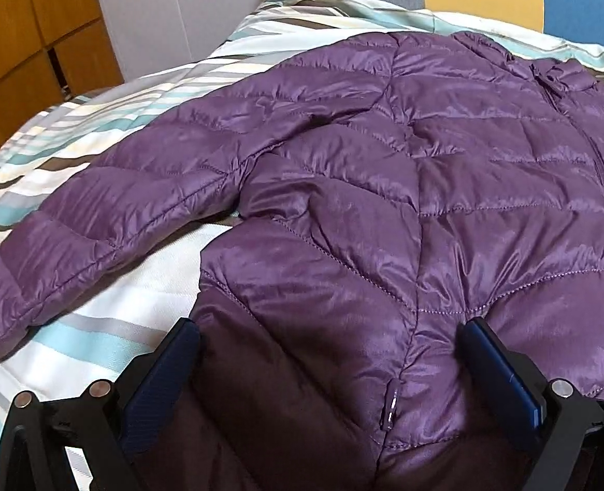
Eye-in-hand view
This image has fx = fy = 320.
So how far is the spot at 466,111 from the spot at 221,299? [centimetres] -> 20.3cm
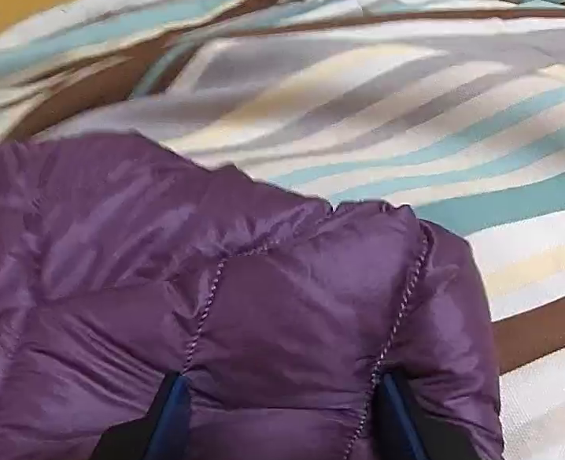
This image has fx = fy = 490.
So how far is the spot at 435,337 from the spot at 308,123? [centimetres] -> 12.5cm
